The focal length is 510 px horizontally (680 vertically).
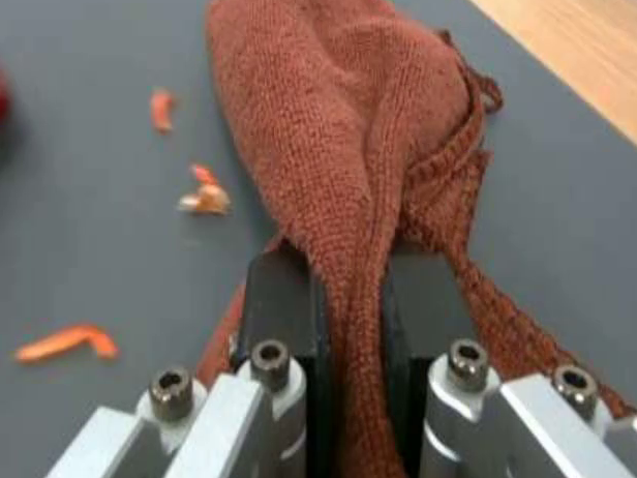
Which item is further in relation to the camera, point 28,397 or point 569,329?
point 569,329

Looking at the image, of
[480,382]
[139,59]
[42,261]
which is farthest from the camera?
[139,59]

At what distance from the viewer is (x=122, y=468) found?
71 millimetres

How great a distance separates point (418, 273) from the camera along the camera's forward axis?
0.110m

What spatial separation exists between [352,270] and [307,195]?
17mm

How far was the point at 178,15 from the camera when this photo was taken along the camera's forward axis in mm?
194

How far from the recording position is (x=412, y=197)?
5.34 inches

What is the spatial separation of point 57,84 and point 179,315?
3.16 inches

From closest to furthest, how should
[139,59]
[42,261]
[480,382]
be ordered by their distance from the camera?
[480,382] → [42,261] → [139,59]

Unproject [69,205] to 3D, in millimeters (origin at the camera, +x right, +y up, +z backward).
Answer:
(-65, 7, -130)

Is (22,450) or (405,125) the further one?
(405,125)

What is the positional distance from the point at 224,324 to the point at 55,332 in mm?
37

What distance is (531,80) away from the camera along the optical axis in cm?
22.0

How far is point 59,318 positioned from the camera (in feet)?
0.366

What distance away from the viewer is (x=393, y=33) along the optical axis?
14.8 centimetres

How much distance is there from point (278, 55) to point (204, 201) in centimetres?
3.6

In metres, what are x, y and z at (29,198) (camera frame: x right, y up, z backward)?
(-0.075, 0.008, -0.128)

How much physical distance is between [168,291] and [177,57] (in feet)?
0.271

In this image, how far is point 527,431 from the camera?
0.071 m

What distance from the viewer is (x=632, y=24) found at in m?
0.291

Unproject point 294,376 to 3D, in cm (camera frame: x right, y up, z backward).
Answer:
(-0.4, -1.8, -8.8)

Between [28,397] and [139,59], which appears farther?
[139,59]

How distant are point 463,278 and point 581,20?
204 mm
